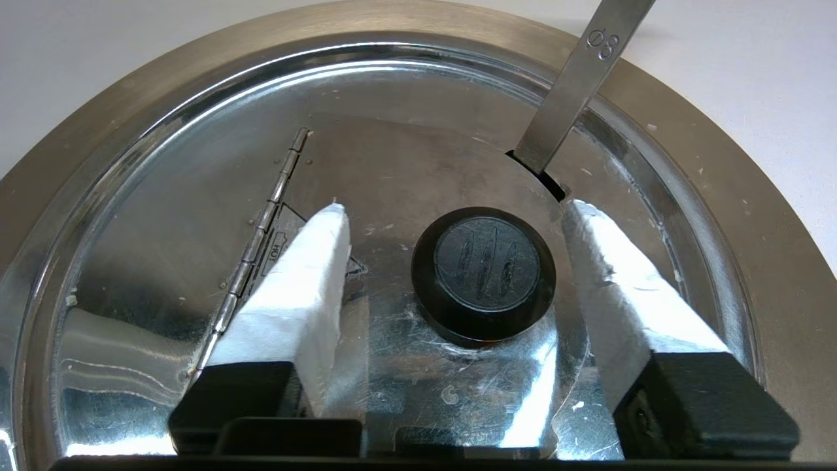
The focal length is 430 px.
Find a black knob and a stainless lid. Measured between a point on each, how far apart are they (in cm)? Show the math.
Black knob: at (484, 265), depth ≈ 12.1 cm
Stainless lid: at (414, 79), depth ≈ 18.9 cm
Offset across the image ≈ 8.2 cm
Depth offset = 18.9 - 12.1 = 6.8 cm
Distance = √(offset across the image² + depth offset²) = √(8.2² + 6.8²) = 10.7 cm
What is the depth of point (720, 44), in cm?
21.2
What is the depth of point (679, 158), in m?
0.167
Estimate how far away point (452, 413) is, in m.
0.124
